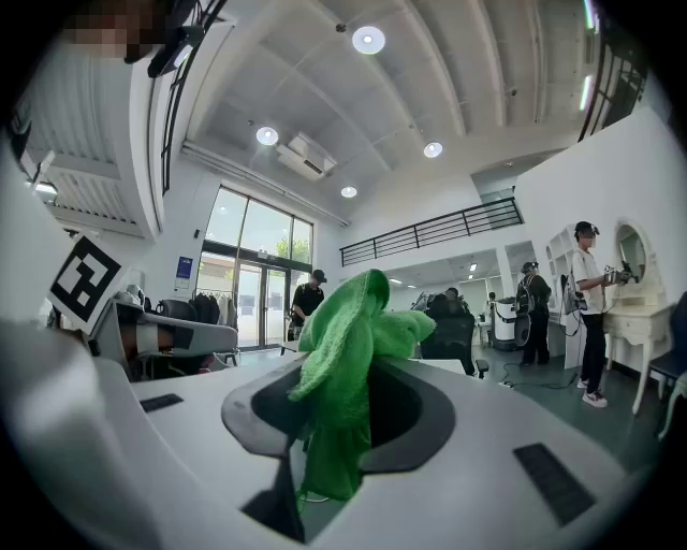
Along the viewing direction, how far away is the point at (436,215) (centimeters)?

About 449.0 centimeters

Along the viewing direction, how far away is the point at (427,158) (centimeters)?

About 464.1 centimeters

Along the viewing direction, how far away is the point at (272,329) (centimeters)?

About 439.4 centimeters

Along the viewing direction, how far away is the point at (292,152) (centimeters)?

About 373.2 centimeters

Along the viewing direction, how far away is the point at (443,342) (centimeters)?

About 134.2 centimeters

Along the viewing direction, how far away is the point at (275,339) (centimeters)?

About 440.0 centimeters

